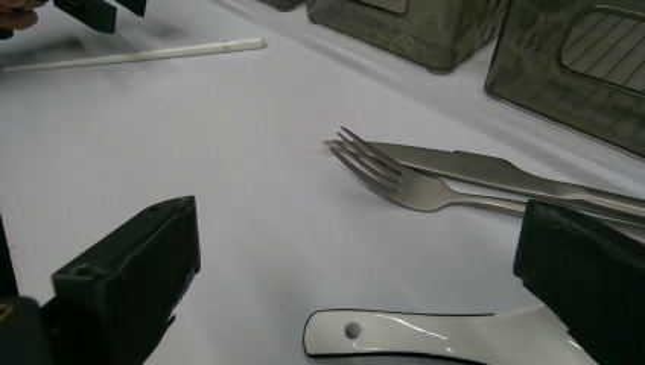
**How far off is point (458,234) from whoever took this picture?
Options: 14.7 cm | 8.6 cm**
14.7 cm

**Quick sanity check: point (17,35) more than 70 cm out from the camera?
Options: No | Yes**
No

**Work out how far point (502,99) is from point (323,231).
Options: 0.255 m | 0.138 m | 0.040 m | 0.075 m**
0.138 m

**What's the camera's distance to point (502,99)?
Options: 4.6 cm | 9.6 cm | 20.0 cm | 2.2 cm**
20.0 cm

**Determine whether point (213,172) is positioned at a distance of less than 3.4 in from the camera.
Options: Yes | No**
No

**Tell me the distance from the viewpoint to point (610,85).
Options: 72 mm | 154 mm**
154 mm

